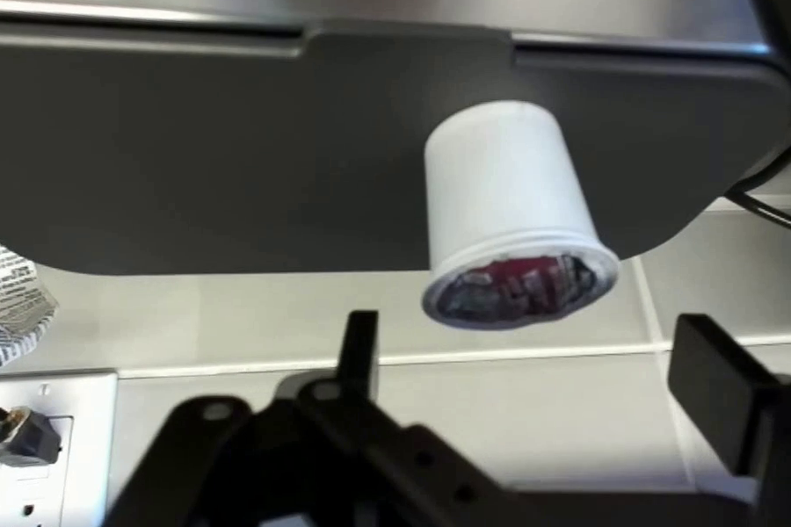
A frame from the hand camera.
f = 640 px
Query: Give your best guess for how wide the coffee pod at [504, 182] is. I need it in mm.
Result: I'd estimate 39mm.
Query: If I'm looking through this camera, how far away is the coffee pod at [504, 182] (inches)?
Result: Approximately 5.8in.
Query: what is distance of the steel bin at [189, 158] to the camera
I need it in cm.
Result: 16.8cm from the camera.
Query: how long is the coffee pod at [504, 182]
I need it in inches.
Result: Around 2.3in long.
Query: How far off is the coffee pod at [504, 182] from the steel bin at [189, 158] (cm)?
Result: ~8.2cm
